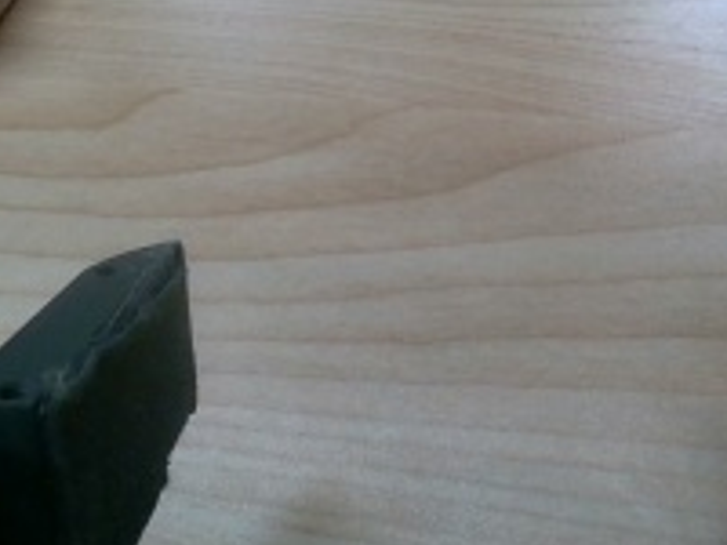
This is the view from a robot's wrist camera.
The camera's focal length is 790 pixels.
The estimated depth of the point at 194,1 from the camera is 197 millimeters.
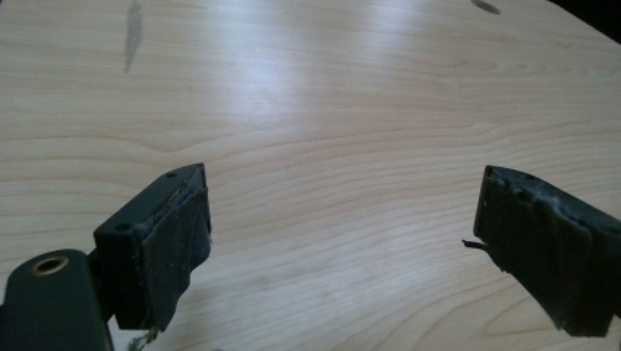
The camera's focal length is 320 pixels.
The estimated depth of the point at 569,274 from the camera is 66 millimeters.
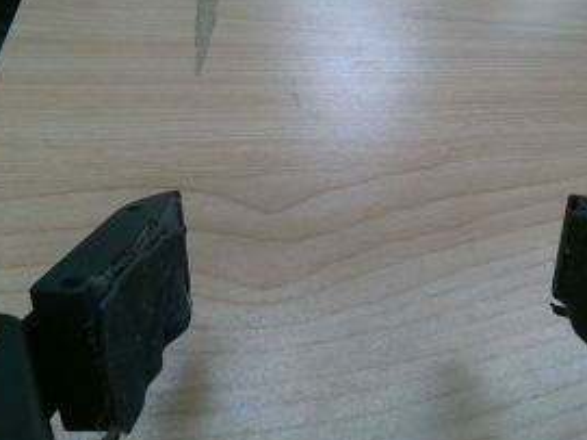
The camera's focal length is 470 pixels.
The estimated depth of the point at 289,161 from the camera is 152 millimeters.
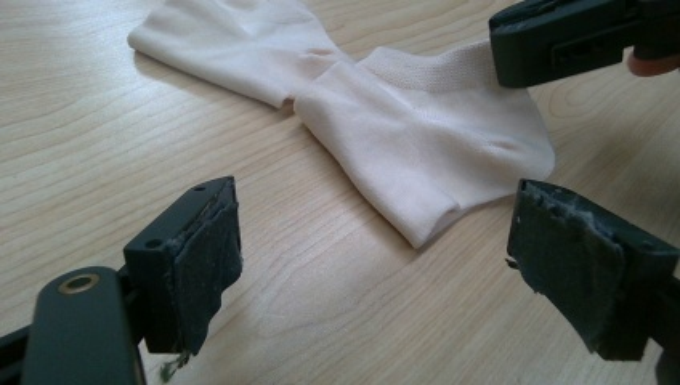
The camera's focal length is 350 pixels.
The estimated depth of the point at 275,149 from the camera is 154 millimeters.
